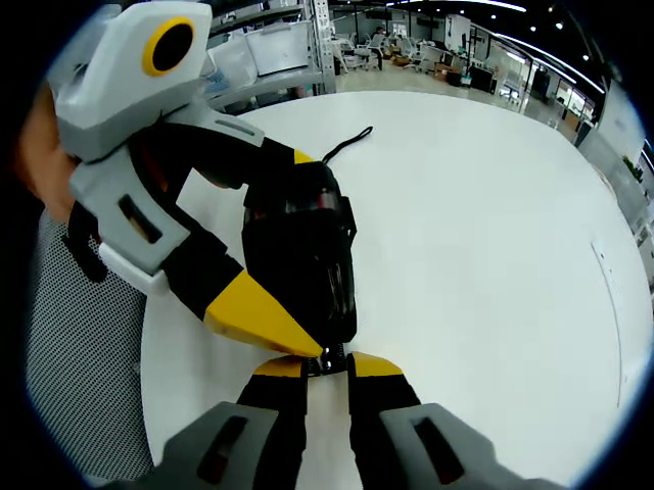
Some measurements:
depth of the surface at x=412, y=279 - 146 millimeters
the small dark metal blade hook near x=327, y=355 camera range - 113 millimeters
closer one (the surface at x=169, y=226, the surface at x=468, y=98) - the surface at x=169, y=226
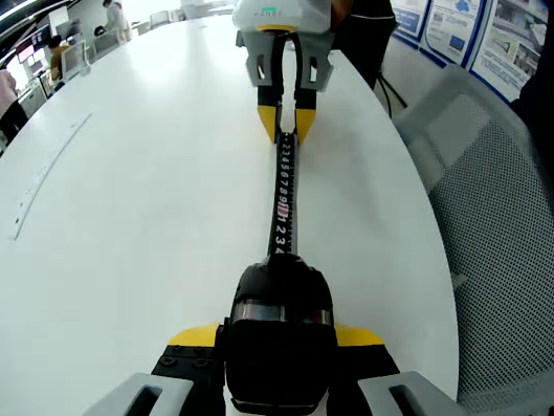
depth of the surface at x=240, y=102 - 310 millimeters
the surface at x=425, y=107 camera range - 267 millimeters
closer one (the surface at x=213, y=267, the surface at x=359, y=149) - the surface at x=213, y=267
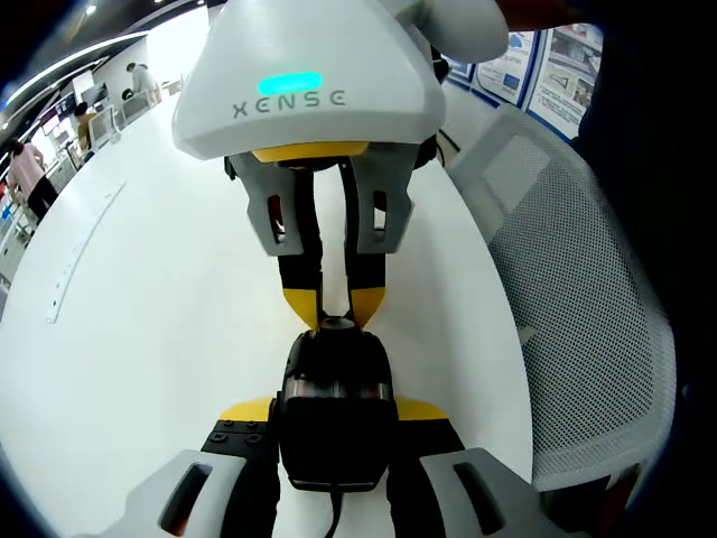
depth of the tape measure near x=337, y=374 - 84 millimeters
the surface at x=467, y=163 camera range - 292 millimeters
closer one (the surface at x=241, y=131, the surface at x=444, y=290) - the surface at x=241, y=131
